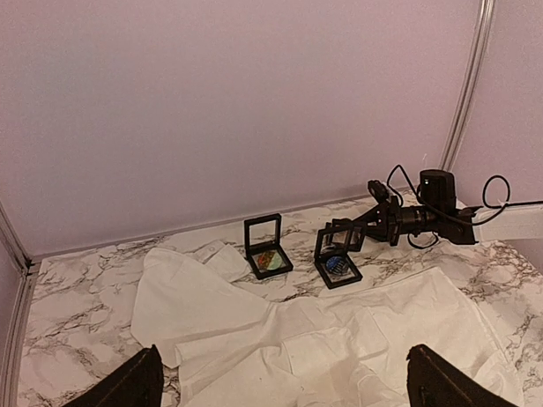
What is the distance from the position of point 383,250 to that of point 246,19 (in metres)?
0.523

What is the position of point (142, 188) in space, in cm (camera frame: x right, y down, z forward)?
(-25.9, -3.2, 55.9)

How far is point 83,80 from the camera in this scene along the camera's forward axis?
409 mm

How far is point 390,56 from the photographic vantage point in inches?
22.77

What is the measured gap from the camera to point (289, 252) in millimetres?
579

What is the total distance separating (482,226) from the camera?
0.433 meters

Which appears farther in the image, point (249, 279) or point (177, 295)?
point (249, 279)

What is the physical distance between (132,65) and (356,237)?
0.532m

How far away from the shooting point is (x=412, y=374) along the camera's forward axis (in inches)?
3.30

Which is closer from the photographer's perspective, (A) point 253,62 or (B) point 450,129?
(A) point 253,62

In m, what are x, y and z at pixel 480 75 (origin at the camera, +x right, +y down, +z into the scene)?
(0.596, -0.375, 0.653)

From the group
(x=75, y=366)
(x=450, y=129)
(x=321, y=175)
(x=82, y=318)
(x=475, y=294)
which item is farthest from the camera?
(x=450, y=129)

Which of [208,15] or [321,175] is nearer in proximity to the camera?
[208,15]

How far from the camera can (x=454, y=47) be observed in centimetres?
61.0

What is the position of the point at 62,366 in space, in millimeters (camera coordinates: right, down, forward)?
(-329, 249, 335)

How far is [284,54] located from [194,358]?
527mm

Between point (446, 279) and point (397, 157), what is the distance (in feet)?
1.224

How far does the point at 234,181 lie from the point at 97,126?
30.2 cm

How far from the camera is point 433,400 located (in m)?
0.071

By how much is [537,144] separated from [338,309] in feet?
2.143

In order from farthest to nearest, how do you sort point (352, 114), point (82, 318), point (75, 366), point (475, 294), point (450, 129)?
1. point (450, 129)
2. point (352, 114)
3. point (475, 294)
4. point (82, 318)
5. point (75, 366)

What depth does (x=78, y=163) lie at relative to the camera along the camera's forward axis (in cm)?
48.2

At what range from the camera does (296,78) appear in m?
0.546
